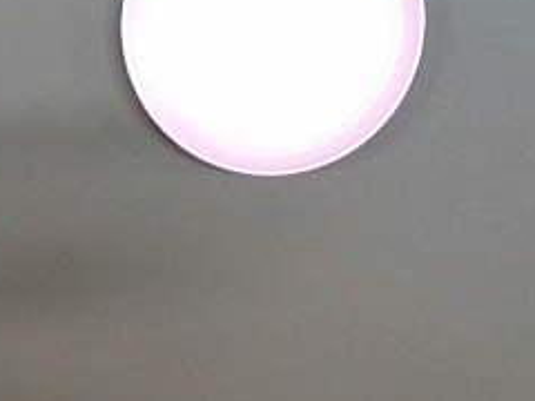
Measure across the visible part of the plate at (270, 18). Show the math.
Real size ≈ 19.6 cm
Opposite edges: (123, 23), (424, 23)
Apparent size = 424 - 123 = 301 px
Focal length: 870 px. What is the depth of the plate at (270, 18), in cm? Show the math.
Distance = focal length * real size / apparent size = 870 * 19.6 / 301 = 56.7 cm
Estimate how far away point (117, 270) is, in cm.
62.6
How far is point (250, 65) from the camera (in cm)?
58.1
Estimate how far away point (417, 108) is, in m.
0.590
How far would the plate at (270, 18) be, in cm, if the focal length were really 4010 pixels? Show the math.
Distance = focal length * real size / apparent size = 4010 * 19.6 / 301 = 261.1 cm
